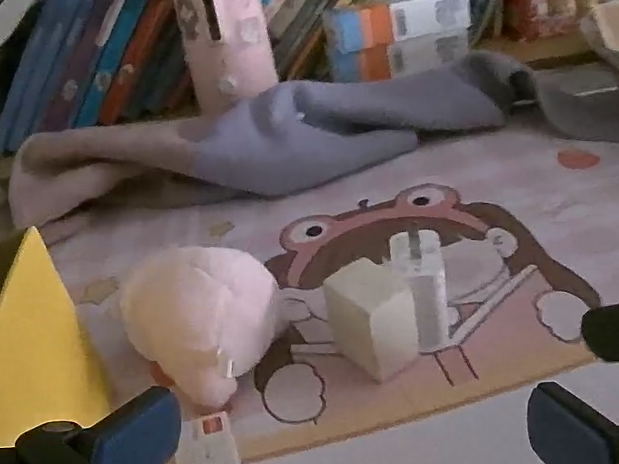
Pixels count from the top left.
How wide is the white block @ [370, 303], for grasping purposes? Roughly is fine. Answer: ~5 centimeters.
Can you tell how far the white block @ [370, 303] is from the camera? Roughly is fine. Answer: ~30 centimeters.
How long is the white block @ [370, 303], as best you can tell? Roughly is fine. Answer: ~7 centimeters.
